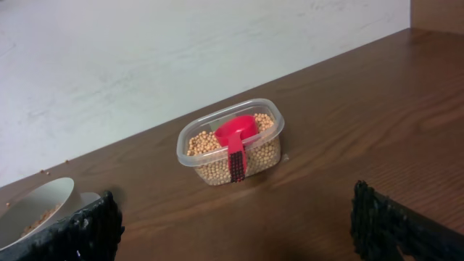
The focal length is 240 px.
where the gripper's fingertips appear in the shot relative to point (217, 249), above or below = above
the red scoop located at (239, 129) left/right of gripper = right
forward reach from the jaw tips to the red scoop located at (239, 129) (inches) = 9.4
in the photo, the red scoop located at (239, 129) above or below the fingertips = above
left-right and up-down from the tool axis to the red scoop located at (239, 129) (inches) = 0.5 right, then 2.8 down
